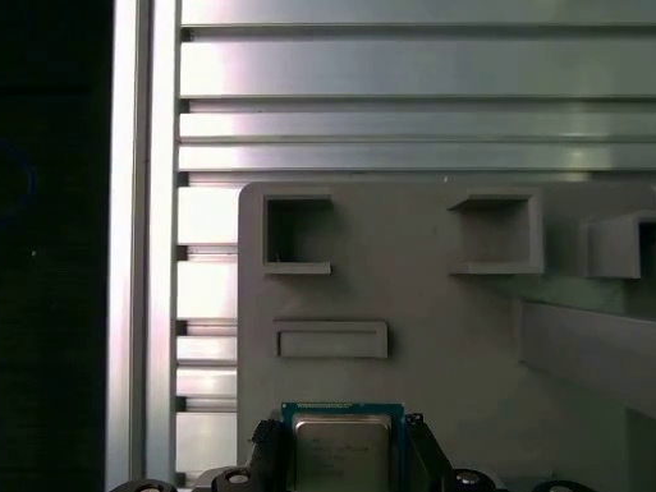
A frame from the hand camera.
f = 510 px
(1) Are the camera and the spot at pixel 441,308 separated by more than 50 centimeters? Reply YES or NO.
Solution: NO
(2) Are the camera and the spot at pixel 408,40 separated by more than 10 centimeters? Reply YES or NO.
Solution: YES
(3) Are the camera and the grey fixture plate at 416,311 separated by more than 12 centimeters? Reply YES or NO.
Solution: YES
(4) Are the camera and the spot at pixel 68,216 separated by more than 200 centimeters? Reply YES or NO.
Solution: NO
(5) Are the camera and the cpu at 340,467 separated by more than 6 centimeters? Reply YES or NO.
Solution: YES
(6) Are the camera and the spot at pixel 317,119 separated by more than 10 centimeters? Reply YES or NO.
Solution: YES
